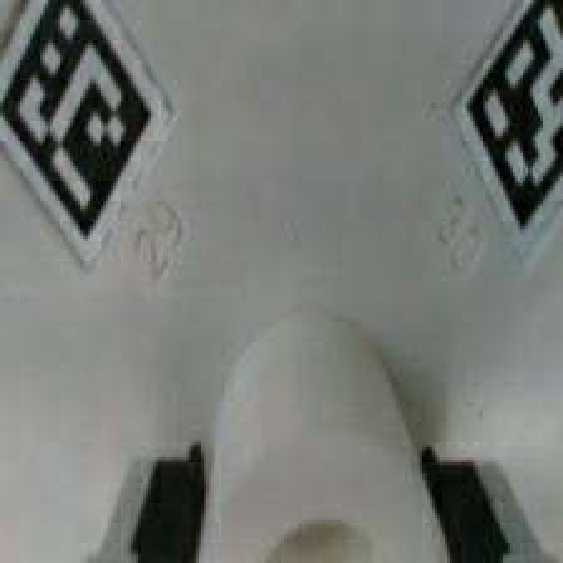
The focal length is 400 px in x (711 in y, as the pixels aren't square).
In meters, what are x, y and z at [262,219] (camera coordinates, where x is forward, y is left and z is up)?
(0.081, 0.005, 0.007)

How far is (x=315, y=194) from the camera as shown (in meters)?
0.081

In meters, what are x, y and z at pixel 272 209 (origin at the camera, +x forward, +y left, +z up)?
(0.081, 0.003, 0.008)

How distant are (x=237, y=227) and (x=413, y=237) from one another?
37 mm

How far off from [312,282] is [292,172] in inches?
0.55

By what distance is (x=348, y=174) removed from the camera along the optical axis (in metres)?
0.080

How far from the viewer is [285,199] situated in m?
0.080

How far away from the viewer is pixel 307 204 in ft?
0.265

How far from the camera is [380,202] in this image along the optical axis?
81mm

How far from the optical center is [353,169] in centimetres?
8.0

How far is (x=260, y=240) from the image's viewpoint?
0.082m

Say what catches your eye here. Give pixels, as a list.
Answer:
- central hub [312,415]

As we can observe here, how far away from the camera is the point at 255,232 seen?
3.21 inches
